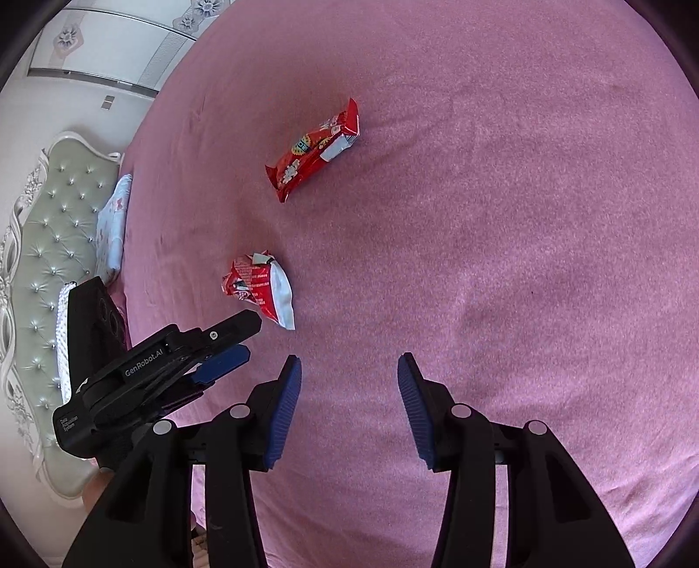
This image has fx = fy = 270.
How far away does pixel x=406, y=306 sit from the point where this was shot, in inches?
7.0in

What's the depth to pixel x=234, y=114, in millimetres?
310mm

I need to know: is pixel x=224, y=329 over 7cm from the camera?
yes

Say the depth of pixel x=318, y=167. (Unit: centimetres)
20.9cm

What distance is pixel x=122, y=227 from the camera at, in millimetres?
798mm

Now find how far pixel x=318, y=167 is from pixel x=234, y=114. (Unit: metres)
0.239m

